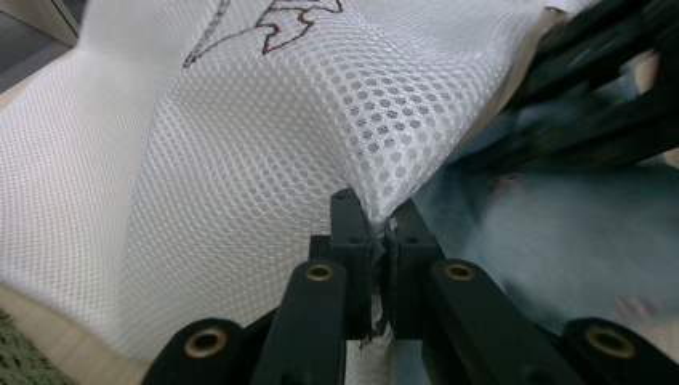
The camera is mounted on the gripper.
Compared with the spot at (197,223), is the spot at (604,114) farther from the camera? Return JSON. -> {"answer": false}
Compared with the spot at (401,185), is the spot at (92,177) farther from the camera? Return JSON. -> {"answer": true}
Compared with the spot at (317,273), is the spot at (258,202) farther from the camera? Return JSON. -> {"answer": true}
